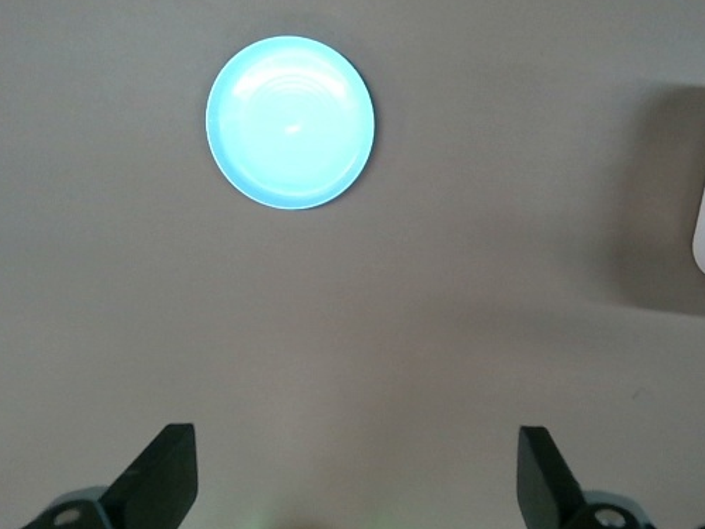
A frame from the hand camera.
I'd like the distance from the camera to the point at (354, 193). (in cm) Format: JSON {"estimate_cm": 62.9}
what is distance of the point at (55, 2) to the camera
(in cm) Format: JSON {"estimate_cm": 61.1}
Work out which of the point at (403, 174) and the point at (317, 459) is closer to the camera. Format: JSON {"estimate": "point at (403, 174)"}
